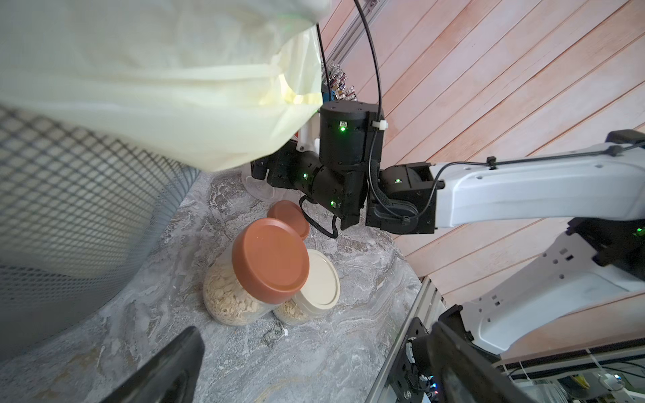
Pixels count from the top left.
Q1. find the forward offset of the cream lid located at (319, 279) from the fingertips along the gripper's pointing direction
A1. It's 16.4 centimetres.

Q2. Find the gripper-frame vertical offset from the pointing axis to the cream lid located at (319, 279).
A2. The gripper should go 12.8 centimetres down.

